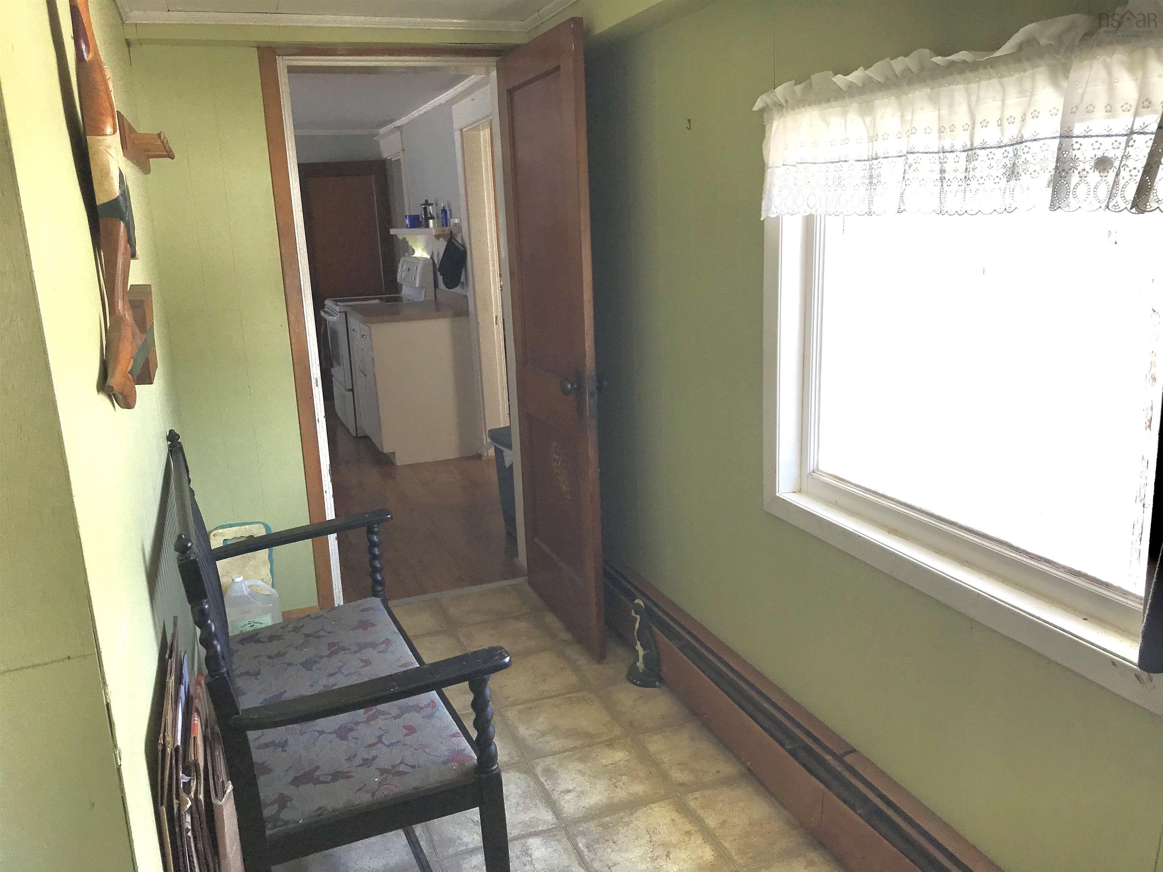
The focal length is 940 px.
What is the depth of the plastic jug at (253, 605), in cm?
324.4
